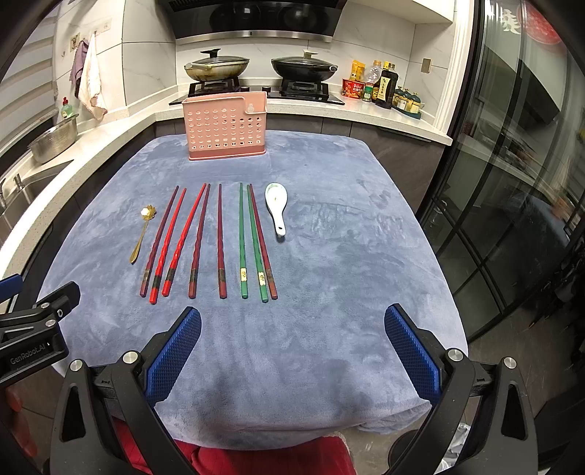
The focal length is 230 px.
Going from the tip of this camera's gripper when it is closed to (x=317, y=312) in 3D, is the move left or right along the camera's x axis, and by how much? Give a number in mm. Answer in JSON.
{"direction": "right", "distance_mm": 26}

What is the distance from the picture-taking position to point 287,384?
0.627 ft

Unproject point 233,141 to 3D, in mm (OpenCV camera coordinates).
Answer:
(-137, -236, 462)

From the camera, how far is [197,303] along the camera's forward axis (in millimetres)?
242

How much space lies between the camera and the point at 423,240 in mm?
353

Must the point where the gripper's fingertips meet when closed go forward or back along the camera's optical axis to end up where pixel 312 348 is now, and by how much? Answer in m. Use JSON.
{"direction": "forward", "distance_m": 0.091}

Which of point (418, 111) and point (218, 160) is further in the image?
point (418, 111)

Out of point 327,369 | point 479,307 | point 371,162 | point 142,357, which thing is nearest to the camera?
point 142,357

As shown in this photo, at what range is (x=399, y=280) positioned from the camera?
0.289 m

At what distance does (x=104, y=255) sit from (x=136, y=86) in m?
0.893

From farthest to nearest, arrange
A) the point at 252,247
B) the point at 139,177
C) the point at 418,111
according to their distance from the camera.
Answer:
the point at 418,111
the point at 139,177
the point at 252,247

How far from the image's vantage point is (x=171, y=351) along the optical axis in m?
0.077

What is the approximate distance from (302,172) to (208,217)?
21.9cm

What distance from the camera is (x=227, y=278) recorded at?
0.271m

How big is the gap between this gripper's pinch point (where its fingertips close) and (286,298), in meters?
0.133

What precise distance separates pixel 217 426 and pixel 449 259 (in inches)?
47.76

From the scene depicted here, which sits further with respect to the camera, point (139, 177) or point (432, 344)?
point (139, 177)

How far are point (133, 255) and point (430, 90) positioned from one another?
4.697 feet

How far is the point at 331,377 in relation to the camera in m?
0.198

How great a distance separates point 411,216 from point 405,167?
0.711m

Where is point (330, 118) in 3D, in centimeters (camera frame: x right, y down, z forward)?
(14.3, -49.7, 77.8)

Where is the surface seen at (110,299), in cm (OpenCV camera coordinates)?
(-24.6, 7.1, 22.3)

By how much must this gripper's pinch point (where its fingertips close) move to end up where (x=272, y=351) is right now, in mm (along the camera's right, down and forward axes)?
(-23, 72, 85)

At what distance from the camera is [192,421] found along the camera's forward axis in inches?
5.96

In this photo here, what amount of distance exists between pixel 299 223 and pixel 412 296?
0.200 meters

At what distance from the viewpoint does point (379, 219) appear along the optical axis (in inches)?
14.82
